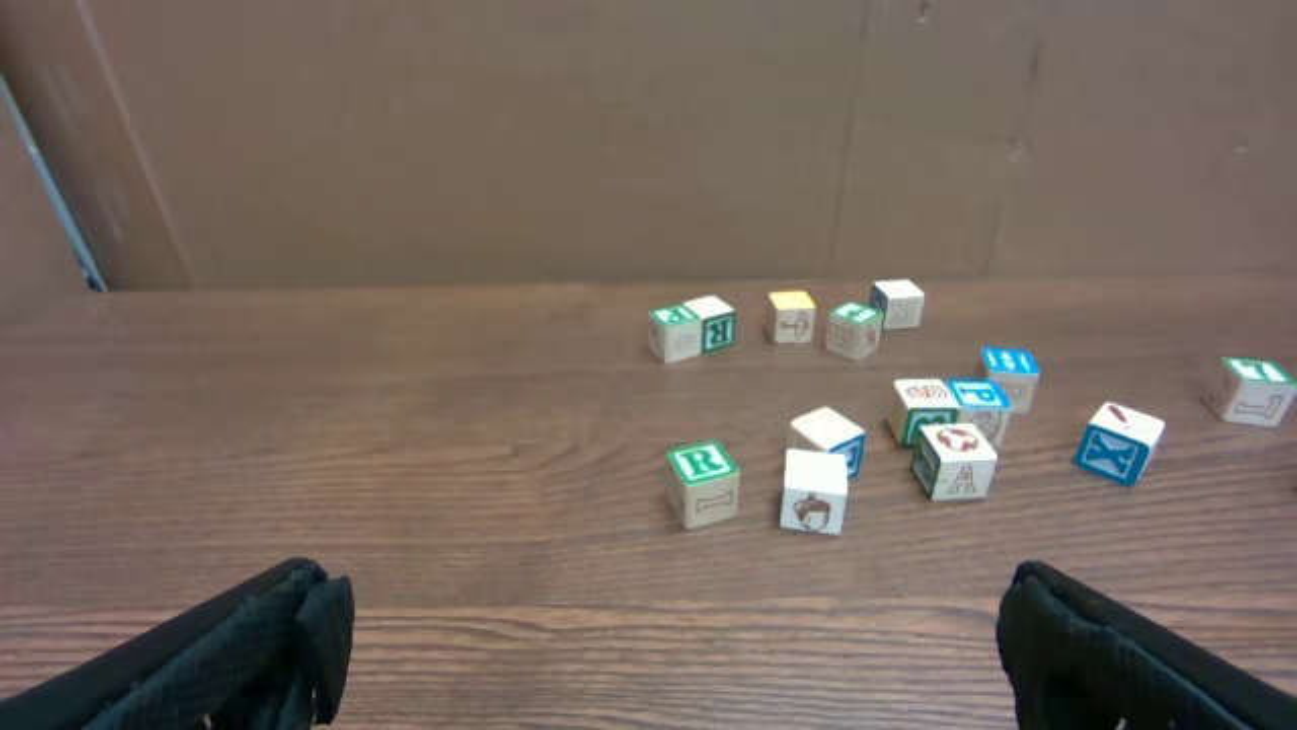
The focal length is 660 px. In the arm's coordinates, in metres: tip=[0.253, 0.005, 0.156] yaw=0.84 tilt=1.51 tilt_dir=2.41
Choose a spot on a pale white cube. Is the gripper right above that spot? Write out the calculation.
Pale white cube: pixel (813, 514)
Where the gripper would land: below the image
Offset right in the image: about 0.081 m
Offset up in the image: about 0.181 m
Image right, in the arm's axes = (cos(yaw), sin(yaw)) = (cos(0.84), sin(0.84)) = (0.667, 0.745)
Image up, in the arm's axes = (-sin(yaw), cos(yaw)) = (-0.745, 0.667)
Move = offset right * image right + offset up * image up = 0.081 * (0.667, 0.745) + 0.181 * (-0.745, 0.667) = (-0.081, 0.181) m
New position = tip + move = (0.253, 0.005) + (-0.081, 0.181) = (0.172, 0.186) m
Length of the move = sqrt((-0.081)^2 + 0.181^2) = 0.198 m
Lined up (within 0.02 m)? 0.198 >= 0.02, so no
